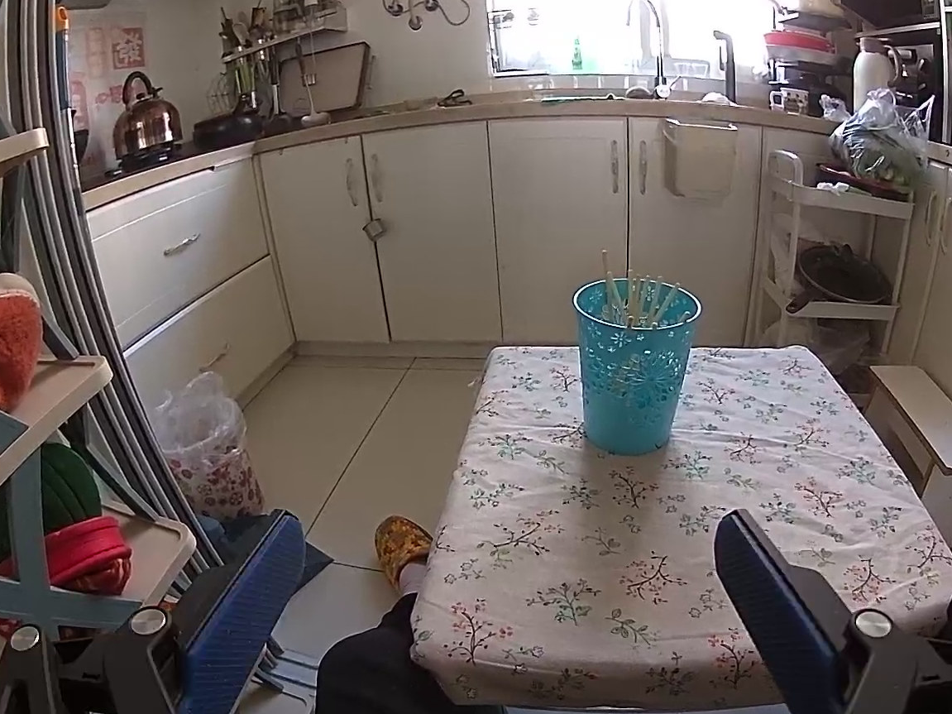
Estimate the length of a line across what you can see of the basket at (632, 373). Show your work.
True span ≈ 10.7 cm
Opposite edges: (580, 364), (684, 375)
Span in pixels = √((684 − 580)² + (375 − 364)²) = 105 px
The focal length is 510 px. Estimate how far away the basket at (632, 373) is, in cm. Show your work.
Distance from the camera = focal length × true span / span in pixels = 510 × 10.7 / 105 = 52.0 cm
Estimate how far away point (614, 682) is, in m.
0.317
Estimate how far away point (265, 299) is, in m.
1.507
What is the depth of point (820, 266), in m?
1.165
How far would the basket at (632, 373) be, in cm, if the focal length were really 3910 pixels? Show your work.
Distance from the camera = focal length × true span / span in pixels = 3910 × 10.7 / 105 = 398.4 cm
